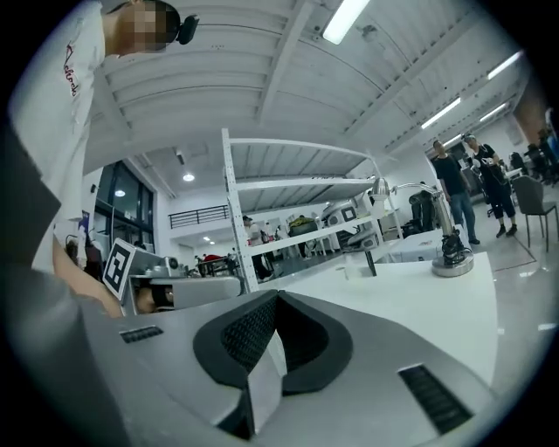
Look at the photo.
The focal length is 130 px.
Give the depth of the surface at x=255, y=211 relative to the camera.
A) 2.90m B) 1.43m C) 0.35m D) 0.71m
B)
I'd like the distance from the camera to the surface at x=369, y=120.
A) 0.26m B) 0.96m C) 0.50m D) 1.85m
D)
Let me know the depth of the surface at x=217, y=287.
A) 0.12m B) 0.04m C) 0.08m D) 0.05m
A)
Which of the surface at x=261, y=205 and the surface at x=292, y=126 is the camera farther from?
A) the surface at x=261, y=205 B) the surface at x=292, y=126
B)
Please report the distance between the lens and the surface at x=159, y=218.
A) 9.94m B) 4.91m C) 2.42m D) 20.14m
B)
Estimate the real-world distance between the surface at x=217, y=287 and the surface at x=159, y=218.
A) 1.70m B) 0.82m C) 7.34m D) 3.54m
C)
